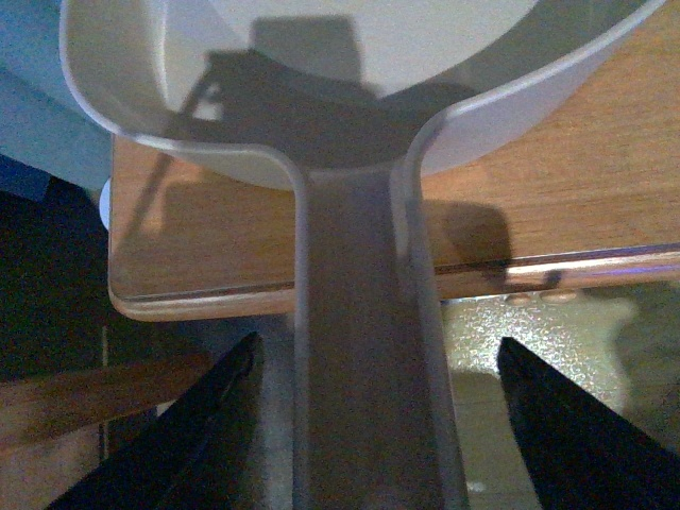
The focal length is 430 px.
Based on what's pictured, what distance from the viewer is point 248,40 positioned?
0.647ft

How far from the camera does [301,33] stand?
0.191m

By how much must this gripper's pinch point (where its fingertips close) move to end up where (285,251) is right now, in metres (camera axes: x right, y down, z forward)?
(-0.031, -0.025, 0.075)

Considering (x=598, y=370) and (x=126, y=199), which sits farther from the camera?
(x=598, y=370)

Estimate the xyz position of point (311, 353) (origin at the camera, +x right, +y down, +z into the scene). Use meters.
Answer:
(-0.006, 0.019, 0.089)

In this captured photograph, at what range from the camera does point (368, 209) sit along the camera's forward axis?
0.106 meters

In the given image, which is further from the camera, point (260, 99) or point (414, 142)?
point (260, 99)

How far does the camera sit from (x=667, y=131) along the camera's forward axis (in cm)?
15.2

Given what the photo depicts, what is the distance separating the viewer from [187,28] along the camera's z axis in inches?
8.08

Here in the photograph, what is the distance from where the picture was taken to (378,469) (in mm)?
82

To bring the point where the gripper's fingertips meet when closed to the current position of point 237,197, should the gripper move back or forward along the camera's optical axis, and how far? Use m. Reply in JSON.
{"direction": "forward", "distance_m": 0.084}

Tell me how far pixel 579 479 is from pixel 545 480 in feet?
0.036

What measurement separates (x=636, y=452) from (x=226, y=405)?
0.069 meters

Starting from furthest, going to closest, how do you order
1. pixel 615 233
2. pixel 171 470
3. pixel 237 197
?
pixel 237 197
pixel 615 233
pixel 171 470

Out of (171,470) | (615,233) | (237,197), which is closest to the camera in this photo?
(171,470)

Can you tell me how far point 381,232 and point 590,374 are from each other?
659mm

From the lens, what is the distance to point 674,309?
2.011 feet

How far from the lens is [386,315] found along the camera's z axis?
0.093 meters

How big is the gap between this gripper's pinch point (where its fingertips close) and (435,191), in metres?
0.086

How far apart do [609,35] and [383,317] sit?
0.081 meters

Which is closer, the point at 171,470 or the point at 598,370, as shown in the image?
the point at 171,470

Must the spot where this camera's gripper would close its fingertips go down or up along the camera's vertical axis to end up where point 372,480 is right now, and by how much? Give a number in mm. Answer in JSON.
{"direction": "down", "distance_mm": 21}

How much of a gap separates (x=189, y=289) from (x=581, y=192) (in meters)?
0.161

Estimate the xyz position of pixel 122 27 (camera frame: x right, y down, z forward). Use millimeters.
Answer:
(-98, -106, 190)

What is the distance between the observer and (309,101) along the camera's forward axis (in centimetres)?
18.5

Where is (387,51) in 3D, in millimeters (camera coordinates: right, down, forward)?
(21, -90, 181)

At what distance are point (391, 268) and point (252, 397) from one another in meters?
0.043
